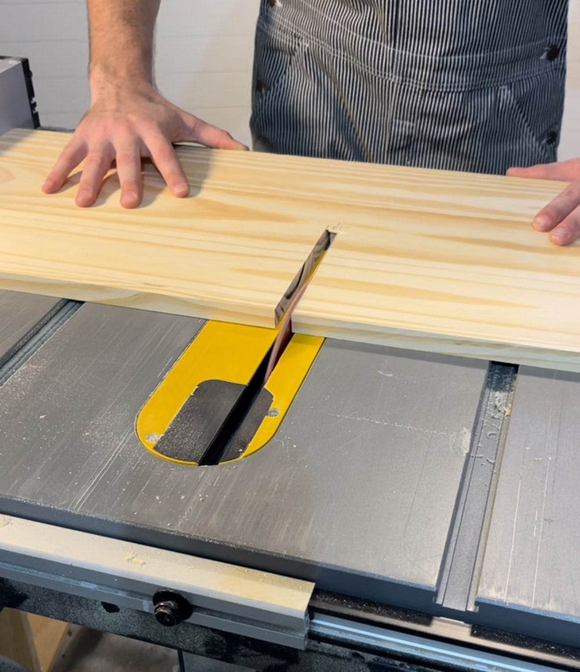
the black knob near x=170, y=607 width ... 1.0 inches
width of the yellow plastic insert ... 3.9 inches
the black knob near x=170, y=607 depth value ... 26.4 inches
